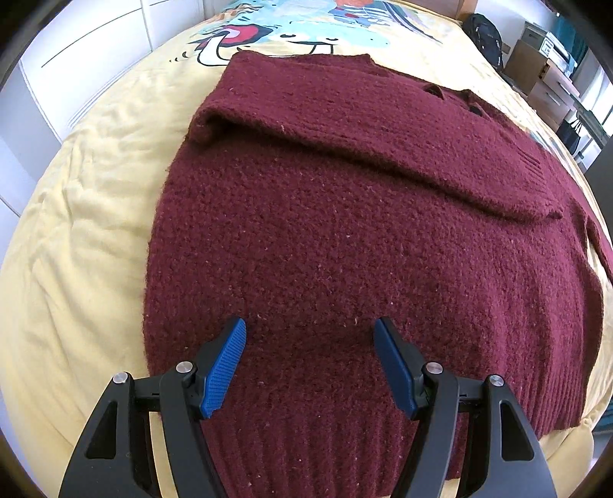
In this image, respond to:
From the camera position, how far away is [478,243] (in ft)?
0.433

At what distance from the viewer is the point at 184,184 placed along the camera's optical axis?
0.137m

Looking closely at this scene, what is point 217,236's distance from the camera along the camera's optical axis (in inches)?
4.93

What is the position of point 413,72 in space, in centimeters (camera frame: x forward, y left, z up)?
(25.8, -16.7, 29.4)

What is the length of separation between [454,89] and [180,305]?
1.522ft

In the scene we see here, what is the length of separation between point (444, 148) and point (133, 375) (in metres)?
0.271

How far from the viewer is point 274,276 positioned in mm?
120

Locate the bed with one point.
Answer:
(77, 249)

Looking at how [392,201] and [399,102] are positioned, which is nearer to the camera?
[392,201]

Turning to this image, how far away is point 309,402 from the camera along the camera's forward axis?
0.333 feet

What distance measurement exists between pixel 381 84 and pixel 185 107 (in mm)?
209

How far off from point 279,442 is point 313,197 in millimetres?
141

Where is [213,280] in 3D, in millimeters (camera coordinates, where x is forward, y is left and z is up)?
(117, 50, -12)

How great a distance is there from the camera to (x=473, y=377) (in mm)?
99

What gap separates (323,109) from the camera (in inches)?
6.12

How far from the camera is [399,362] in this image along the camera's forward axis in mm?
77

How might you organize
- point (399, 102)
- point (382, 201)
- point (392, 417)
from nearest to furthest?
point (392, 417) < point (382, 201) < point (399, 102)

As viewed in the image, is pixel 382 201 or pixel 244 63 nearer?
pixel 382 201
